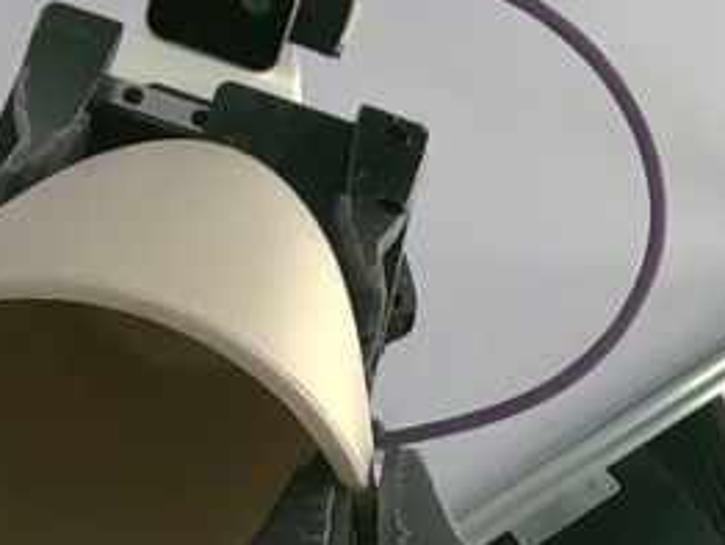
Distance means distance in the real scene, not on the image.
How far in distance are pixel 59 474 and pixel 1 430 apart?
0.013m

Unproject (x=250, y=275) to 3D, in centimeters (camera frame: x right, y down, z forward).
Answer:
(-1.4, 0.0, 13.9)

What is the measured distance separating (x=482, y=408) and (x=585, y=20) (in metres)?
0.329

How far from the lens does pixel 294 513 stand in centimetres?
11.2

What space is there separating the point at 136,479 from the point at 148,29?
0.178 m

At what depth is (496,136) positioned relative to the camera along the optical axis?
877mm

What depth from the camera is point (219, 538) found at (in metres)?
0.177

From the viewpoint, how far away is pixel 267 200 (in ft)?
0.578

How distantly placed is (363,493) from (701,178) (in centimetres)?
87.1

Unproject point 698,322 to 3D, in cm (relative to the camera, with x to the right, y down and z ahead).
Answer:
(30.0, 4.5, 96.6)

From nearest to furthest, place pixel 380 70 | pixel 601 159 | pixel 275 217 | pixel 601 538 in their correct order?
1. pixel 275 217
2. pixel 380 70
3. pixel 601 159
4. pixel 601 538

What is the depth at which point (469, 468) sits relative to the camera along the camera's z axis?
933 millimetres

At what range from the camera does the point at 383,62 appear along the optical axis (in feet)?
2.755

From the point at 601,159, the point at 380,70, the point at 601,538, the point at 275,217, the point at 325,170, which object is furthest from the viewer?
the point at 601,538

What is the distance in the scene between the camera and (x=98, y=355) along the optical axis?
0.677 ft

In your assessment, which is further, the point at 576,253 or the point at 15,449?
the point at 576,253

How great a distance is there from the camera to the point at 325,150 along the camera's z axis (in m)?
0.304

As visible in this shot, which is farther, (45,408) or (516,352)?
(516,352)

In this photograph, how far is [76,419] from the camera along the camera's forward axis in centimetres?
19.1

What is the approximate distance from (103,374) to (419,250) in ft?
2.232

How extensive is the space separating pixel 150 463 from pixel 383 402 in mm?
705

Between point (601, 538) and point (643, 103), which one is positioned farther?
point (601, 538)

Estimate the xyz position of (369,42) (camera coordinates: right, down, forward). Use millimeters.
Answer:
(5, -174, 834)
